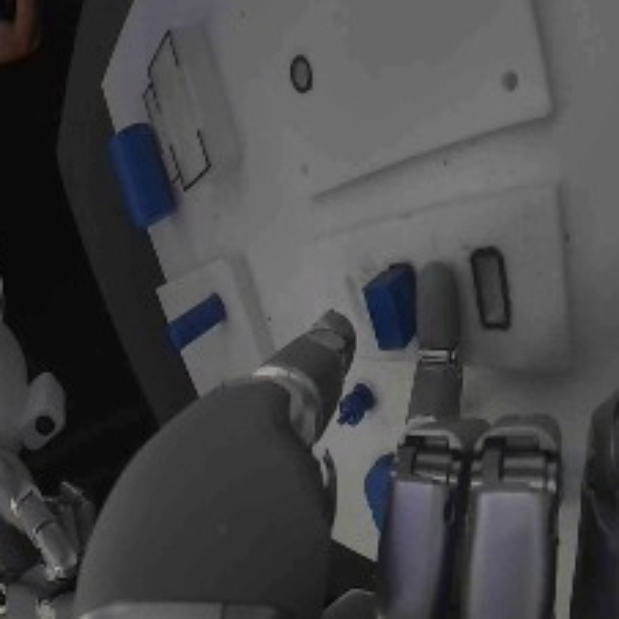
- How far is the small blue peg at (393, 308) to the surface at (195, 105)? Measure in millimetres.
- about 138 mm
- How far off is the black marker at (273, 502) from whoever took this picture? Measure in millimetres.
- not visible
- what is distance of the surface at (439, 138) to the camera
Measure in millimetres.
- about 111 mm
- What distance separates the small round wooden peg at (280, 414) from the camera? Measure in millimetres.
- small round wooden peg not found
